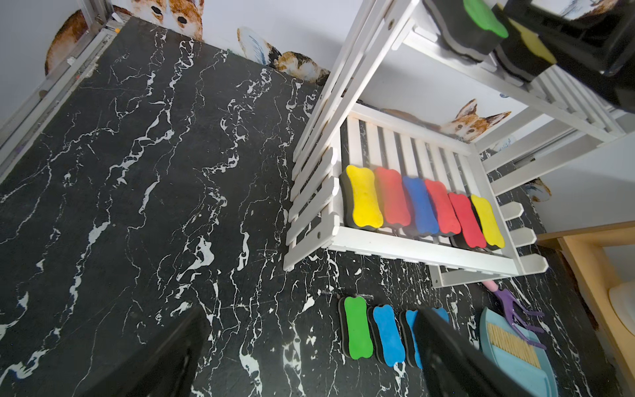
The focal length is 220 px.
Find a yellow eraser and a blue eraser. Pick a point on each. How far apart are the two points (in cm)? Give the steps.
Yellow eraser: at (490, 229), depth ≈ 29.7 cm
Blue eraser: at (426, 225), depth ≈ 25.6 cm
Offset across the image ≈ 10.8 cm
Depth offset = 29.7 - 25.6 = 4.1 cm
Straight-line distance = √(offset across the image² + depth offset²) = √(10.8² + 4.1²) = 11.6 cm
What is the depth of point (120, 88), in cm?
36.4
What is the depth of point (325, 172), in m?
0.247
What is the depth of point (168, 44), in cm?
44.0
